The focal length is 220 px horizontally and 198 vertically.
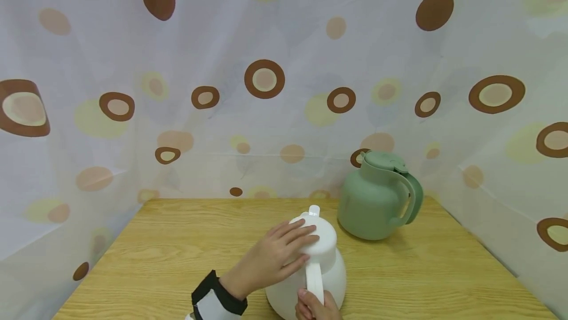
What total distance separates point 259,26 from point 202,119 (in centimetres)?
28.6

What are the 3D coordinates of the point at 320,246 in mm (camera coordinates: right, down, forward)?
(68, 156, 362)

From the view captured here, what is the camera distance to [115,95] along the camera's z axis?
1.605 ft

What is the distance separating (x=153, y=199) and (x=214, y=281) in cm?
54.7

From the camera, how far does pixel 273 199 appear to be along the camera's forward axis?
76.3 centimetres

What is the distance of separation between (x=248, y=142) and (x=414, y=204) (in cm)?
44.8

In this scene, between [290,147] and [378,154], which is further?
[290,147]

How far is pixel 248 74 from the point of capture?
0.540 meters

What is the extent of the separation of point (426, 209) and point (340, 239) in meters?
0.331

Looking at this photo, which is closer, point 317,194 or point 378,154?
point 378,154

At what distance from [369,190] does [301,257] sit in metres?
0.285

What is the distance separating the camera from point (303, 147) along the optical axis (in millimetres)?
657

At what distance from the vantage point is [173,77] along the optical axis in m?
0.518

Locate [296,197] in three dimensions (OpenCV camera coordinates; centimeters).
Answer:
(6.2, 13.9, 76.5)

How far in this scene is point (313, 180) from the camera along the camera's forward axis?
721 millimetres

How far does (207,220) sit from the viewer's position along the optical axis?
0.669 meters

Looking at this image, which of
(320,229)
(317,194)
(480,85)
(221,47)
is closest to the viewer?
(320,229)

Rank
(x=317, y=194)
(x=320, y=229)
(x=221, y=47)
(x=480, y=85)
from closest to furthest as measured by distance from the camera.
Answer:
(x=320, y=229)
(x=221, y=47)
(x=480, y=85)
(x=317, y=194)

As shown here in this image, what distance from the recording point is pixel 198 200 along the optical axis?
74.6 centimetres

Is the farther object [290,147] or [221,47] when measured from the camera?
[290,147]

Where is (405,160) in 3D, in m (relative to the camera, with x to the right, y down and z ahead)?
(0.401, -0.003, 0.694)

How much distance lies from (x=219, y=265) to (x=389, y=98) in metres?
0.638

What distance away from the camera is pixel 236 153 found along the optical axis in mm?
667
